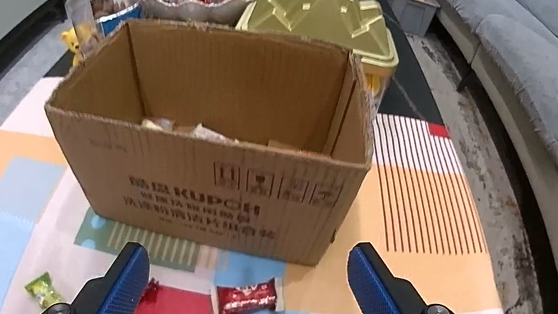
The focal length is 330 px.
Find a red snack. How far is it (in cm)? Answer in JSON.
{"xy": [230, 301], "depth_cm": 25.6}
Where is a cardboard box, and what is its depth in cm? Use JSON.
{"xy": [250, 197], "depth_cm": 22.1}
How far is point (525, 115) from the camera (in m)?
0.72
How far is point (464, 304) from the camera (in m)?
0.26
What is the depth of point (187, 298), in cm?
27.1
